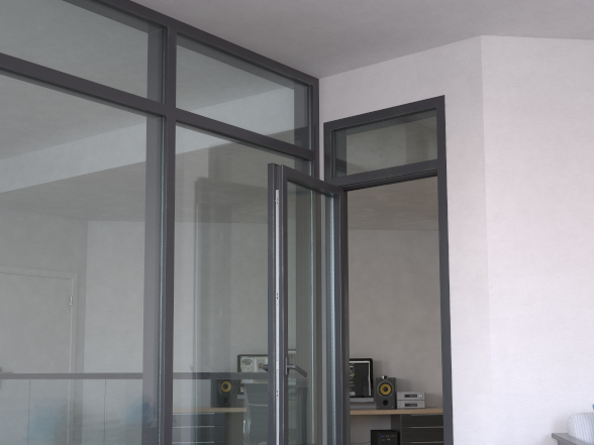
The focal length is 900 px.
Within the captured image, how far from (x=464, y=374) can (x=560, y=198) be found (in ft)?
3.74

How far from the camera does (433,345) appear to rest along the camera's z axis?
968 cm

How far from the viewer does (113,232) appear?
4.49 meters

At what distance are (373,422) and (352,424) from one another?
0.23 m

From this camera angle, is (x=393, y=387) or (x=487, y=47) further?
(x=393, y=387)

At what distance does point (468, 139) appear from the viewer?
5105 mm

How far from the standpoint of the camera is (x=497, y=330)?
4.85 m

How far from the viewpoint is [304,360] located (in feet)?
16.8

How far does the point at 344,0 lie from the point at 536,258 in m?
1.75

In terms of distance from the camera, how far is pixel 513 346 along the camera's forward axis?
4.84m

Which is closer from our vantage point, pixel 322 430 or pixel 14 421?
pixel 14 421

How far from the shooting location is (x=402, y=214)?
895 cm

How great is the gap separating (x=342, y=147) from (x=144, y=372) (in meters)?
2.02

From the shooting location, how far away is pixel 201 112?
16.6ft

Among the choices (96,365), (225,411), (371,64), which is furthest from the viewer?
(371,64)

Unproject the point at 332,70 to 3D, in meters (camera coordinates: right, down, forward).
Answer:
(0.23, -0.96, 5.73)

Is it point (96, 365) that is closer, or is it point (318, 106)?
point (96, 365)

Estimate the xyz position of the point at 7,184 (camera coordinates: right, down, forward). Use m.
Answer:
(-1.28, -0.17, 4.08)

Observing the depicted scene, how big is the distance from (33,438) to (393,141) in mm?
2714

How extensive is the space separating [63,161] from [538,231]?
8.41 ft

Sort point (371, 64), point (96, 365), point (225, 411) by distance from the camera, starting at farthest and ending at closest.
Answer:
point (371, 64)
point (225, 411)
point (96, 365)

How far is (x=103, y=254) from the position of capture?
443cm

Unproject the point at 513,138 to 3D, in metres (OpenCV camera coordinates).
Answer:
(1.23, -0.47, 5.05)
